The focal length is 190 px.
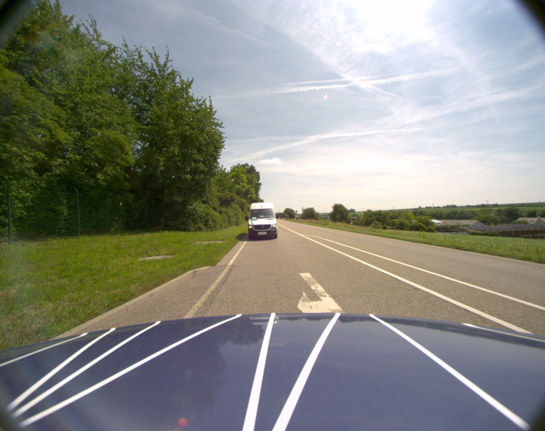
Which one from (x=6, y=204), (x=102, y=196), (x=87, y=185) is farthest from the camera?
(x=102, y=196)

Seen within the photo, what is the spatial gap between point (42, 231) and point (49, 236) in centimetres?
73

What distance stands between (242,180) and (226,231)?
3700cm

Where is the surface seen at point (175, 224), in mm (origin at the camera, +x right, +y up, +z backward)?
(-7941, -531, -15518)

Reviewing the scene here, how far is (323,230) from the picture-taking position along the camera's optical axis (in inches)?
786

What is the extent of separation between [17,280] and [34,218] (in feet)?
22.6

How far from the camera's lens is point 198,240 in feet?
43.2

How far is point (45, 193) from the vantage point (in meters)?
9.12

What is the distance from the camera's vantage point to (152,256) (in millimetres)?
8825

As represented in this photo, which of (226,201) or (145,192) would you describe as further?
(226,201)

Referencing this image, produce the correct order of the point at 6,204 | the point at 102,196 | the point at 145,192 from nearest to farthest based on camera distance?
the point at 6,204 → the point at 102,196 → the point at 145,192

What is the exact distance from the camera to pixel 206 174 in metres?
17.5

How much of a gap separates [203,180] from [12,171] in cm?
1083

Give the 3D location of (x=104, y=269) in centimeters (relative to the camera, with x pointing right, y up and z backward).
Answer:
(-521, -158, -589)

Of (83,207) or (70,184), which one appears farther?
(83,207)

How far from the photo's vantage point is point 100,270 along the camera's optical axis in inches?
234

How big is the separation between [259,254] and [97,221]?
12.0 m

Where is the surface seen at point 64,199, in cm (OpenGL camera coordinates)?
(-1113, 95, -1020)

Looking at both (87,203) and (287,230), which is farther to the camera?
(287,230)

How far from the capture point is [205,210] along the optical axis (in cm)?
1703

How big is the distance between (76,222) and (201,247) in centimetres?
573

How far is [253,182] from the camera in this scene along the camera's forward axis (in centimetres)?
5708

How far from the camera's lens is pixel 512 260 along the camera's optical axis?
6.55 metres
